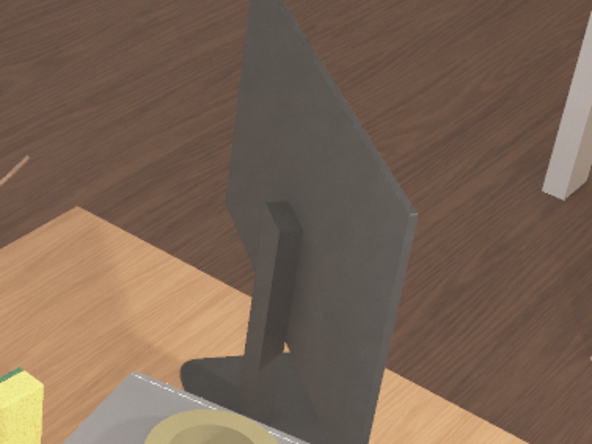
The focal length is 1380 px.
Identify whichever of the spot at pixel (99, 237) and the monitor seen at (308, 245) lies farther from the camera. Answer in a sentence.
I think the spot at pixel (99, 237).
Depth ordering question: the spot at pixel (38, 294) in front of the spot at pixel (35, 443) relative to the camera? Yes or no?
no
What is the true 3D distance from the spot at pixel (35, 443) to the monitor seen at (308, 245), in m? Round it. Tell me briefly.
Somewhere around 0.3 metres.
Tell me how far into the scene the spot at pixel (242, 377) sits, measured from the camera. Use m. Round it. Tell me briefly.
1.6 metres, roughly.
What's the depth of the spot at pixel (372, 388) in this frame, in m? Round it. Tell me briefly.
Roughly 1.2 metres.
